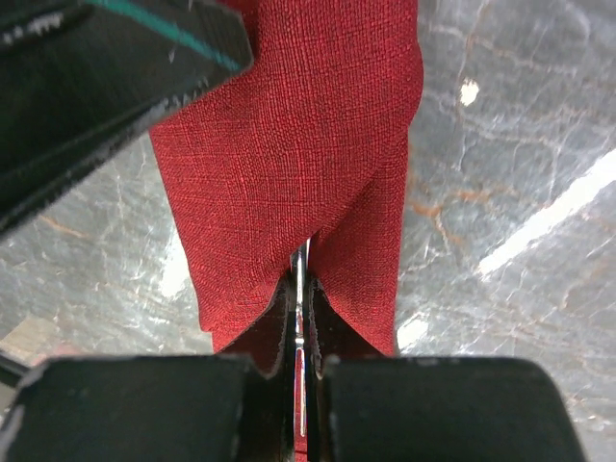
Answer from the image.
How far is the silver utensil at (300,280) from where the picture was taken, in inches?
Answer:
About 5.4 in.
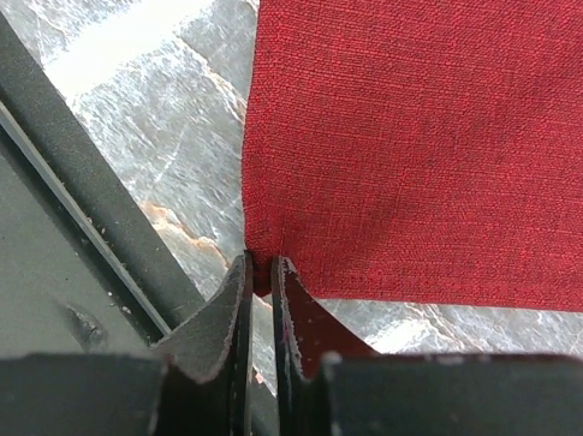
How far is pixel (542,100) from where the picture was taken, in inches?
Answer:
About 6.0 in.
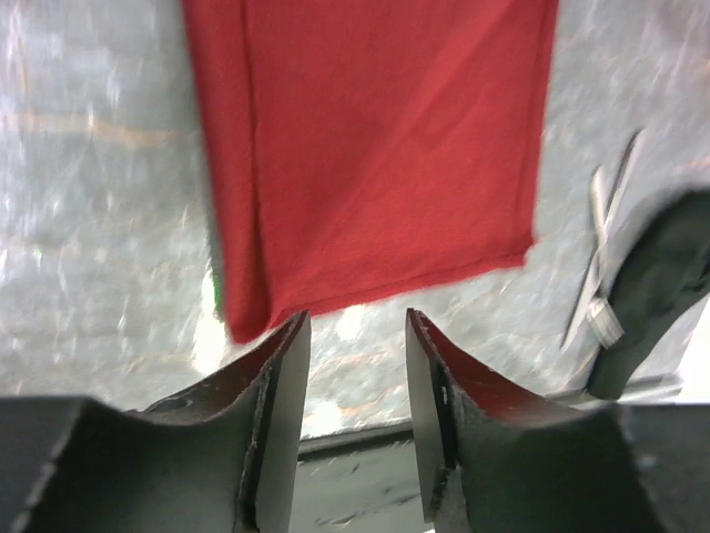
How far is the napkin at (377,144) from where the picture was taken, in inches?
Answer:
About 10.1 in.
